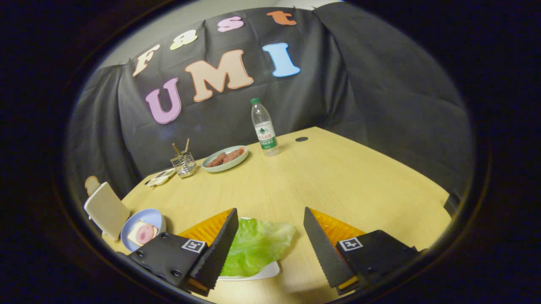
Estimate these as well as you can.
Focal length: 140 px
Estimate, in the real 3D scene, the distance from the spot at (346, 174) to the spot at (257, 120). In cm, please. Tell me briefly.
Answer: The 3D distance between the spot at (346, 174) and the spot at (257, 120) comes to 33.1 cm.
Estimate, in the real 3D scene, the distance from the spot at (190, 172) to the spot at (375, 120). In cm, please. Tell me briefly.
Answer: The 3D distance between the spot at (190, 172) and the spot at (375, 120) comes to 100.4 cm.
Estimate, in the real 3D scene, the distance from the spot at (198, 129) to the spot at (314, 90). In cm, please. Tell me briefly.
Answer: The 3D distance between the spot at (198, 129) and the spot at (314, 90) comes to 74.2 cm.
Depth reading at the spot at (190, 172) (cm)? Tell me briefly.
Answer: The distance from the camera to the spot at (190, 172) is 51.0 cm.
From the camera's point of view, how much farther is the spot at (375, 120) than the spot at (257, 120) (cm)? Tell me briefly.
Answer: Relative to the spot at (257, 120), the spot at (375, 120) is further back by 17.3 cm.
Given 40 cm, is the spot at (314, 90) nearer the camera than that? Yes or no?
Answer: No.
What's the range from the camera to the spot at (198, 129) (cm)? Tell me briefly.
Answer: The camera sees the spot at (198, 129) at a depth of 74.2 cm.
